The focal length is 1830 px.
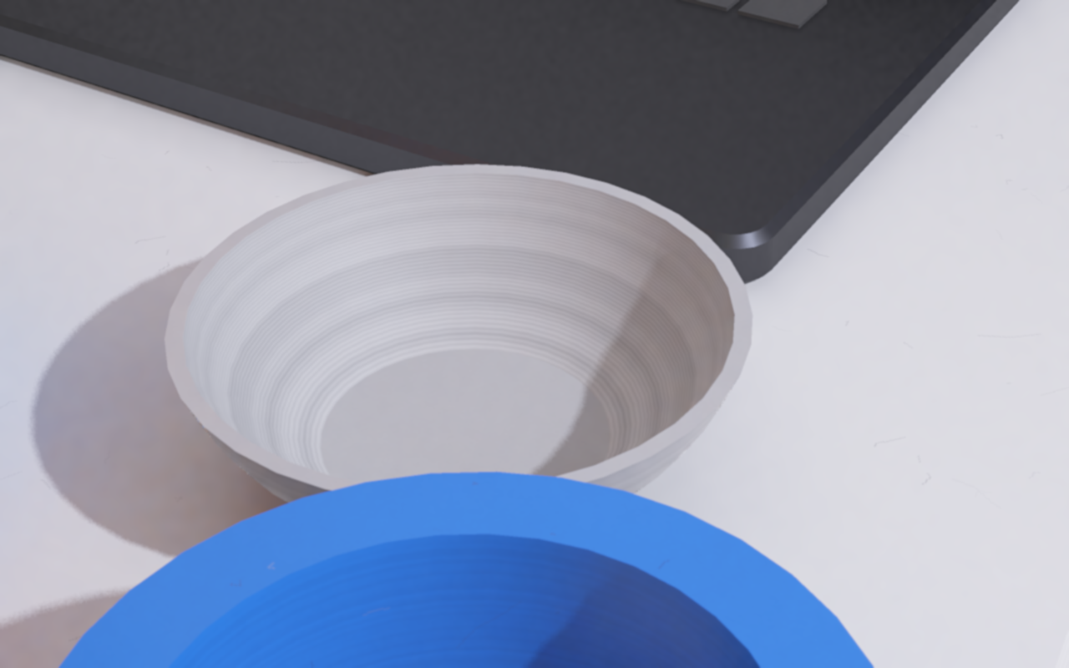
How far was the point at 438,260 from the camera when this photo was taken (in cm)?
34.8

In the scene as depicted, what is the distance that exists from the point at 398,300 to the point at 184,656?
5.27 inches

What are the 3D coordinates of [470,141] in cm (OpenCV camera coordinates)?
(-1.4, -4.1, 39.3)

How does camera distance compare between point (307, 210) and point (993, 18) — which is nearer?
point (307, 210)

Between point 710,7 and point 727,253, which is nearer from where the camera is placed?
point 727,253

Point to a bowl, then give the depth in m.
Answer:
[459, 332], 0.346 m

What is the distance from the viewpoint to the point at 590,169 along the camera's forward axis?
1.255 feet

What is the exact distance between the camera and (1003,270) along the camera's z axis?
1.216 ft

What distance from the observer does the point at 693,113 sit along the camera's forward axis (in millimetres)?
401

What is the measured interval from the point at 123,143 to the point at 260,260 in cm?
10.3

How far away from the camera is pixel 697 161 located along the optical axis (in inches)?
15.13

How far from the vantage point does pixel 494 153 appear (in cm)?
38.8

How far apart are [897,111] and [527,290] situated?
0.363 feet

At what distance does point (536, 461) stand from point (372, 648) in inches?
3.08

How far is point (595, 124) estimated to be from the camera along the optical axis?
1.305 ft

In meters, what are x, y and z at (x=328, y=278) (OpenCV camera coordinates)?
(-0.038, -0.010, 0.341)

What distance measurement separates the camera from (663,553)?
0.233 m

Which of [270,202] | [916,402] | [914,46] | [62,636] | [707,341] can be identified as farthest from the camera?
[914,46]
